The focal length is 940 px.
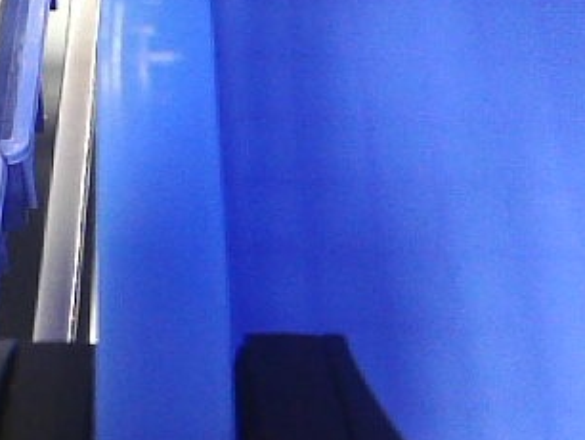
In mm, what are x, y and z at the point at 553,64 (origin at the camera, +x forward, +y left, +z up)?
(318, -82, 50)

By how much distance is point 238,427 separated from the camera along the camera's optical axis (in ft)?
0.319

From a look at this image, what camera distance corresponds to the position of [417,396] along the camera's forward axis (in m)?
0.276

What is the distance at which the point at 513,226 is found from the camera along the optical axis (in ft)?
0.979

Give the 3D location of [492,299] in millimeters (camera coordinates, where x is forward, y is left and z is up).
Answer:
(290, -56, -22)

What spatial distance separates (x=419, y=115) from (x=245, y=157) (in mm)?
56

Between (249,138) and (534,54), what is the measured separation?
9.7 centimetres

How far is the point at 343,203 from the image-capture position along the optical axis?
293 mm

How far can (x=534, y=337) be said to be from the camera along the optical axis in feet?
0.948

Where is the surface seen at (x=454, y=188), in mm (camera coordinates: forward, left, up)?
(299, -48, 10)

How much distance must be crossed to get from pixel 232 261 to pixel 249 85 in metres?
0.058

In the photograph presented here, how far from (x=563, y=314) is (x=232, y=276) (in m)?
0.095

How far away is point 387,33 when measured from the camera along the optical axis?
31.3 centimetres

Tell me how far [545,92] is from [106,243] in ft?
0.765

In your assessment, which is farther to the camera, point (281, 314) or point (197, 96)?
point (281, 314)

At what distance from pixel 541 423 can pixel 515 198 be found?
0.065 metres

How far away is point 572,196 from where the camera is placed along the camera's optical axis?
0.305 metres

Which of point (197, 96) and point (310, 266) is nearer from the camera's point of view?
point (197, 96)

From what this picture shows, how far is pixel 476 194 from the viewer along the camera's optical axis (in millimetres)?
300

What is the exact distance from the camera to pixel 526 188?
303 millimetres
